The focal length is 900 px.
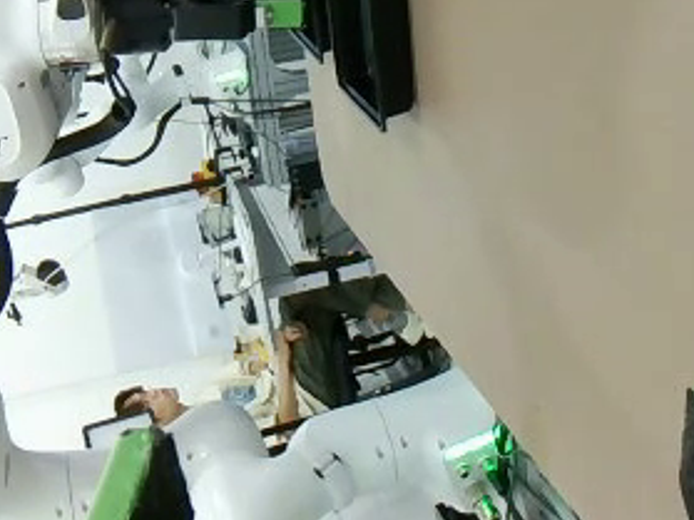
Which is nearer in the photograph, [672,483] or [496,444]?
[672,483]

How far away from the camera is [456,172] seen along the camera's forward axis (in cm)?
64.4

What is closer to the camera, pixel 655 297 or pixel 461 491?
pixel 655 297

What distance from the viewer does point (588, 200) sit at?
17.84 inches

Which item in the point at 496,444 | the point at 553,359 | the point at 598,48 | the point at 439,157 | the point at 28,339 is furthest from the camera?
the point at 28,339

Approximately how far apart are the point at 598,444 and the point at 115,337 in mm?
2444

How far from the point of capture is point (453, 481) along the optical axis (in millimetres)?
1088

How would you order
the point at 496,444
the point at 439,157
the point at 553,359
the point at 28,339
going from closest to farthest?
the point at 553,359 → the point at 439,157 → the point at 496,444 → the point at 28,339

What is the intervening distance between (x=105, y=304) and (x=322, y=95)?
1.985m

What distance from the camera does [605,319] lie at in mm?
465

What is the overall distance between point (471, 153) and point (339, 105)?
0.358 m

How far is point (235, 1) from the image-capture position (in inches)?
27.13

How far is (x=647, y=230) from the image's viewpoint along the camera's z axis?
0.402 metres

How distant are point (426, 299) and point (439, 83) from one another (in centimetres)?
22.4

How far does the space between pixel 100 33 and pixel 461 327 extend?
37.1 centimetres

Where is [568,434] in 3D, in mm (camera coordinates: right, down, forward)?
(138, 112, 554)

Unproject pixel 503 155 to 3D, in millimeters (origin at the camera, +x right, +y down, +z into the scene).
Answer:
(96, -64, 548)

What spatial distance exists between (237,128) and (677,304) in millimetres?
2591

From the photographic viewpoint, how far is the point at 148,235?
113.47 inches

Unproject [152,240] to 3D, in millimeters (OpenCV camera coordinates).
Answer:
(-629, -58, 2875)

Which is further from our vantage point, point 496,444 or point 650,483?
point 496,444

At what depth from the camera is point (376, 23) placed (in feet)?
2.180

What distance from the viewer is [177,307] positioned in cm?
277.8
